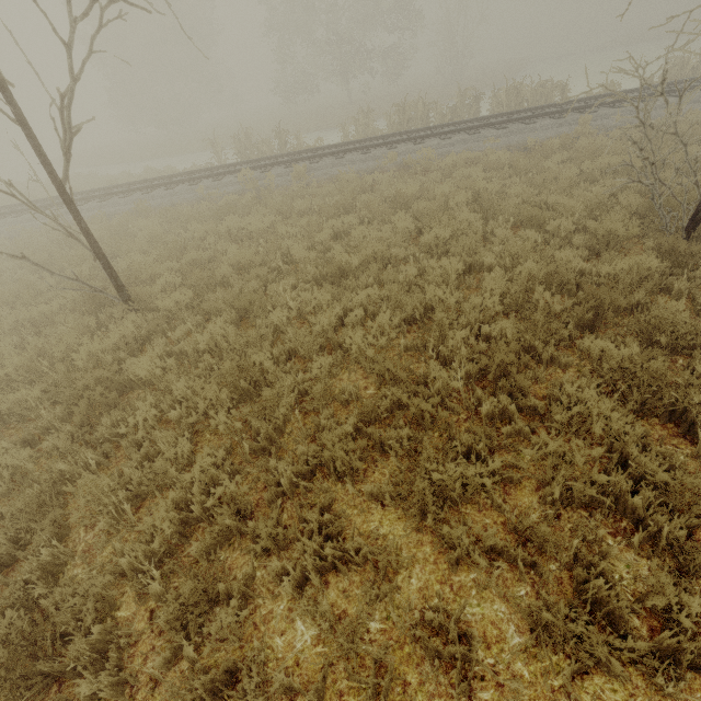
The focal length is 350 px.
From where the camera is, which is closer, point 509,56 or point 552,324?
point 552,324

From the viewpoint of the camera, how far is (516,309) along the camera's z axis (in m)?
5.45

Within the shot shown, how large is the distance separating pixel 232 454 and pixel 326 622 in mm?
2115

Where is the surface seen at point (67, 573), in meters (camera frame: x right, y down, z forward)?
(-2.78, 2.19, 3.45)

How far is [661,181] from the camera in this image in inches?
221

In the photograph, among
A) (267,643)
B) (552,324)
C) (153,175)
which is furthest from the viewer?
(153,175)

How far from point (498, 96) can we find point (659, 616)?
68.1 feet

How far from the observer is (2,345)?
6137 mm

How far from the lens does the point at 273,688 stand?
2330 millimetres

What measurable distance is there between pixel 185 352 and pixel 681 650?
20.9 feet

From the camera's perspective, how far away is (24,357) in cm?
558

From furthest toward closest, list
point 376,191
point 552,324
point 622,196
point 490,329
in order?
1. point 376,191
2. point 622,196
3. point 490,329
4. point 552,324

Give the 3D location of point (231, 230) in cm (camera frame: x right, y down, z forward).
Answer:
(-328, -331, 967)

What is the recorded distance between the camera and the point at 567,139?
10.9 metres

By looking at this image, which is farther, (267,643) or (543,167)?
(543,167)

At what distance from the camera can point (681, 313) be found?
4148 mm

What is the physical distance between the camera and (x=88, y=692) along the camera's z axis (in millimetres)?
2490

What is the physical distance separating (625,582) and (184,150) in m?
35.0

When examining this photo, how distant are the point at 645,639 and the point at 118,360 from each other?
6997mm

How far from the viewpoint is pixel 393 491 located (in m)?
3.38

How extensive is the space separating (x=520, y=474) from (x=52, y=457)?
5814mm

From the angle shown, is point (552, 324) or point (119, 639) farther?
point (552, 324)
